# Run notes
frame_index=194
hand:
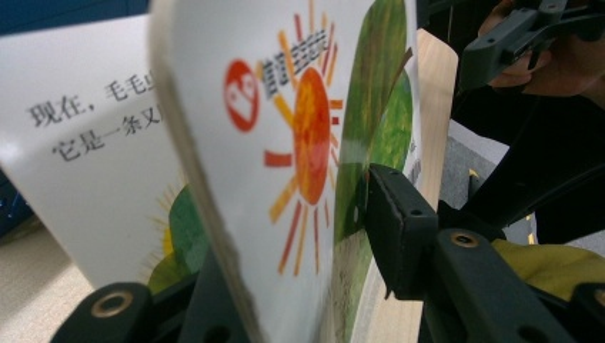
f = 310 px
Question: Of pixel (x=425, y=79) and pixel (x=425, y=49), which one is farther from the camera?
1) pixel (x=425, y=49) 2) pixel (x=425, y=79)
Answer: 1) pixel (x=425, y=49)

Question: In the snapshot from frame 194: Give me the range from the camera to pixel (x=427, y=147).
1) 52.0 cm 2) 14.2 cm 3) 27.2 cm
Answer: 3) 27.2 cm

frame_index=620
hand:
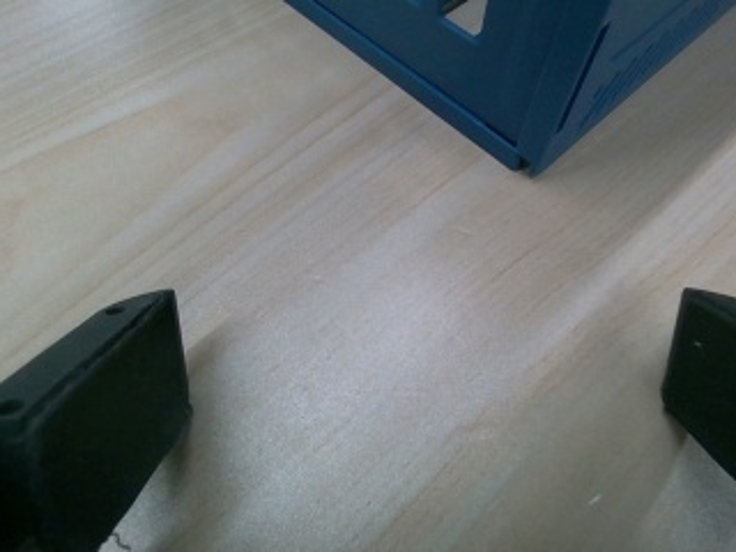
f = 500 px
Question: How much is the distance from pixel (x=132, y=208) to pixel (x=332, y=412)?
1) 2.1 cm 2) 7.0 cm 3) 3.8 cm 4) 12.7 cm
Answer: 2) 7.0 cm

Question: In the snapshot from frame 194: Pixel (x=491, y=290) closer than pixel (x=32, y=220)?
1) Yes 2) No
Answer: 1) Yes

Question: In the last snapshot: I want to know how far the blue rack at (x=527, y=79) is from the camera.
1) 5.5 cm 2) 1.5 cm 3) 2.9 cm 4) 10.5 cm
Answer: 4) 10.5 cm

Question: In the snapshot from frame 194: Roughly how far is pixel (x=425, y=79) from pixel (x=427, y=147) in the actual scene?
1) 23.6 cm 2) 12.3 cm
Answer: 2) 12.3 cm

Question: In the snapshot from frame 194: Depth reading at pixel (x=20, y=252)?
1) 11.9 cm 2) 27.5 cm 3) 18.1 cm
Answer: 1) 11.9 cm

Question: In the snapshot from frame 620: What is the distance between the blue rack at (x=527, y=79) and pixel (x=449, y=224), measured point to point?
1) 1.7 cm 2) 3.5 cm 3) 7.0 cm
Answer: 2) 3.5 cm

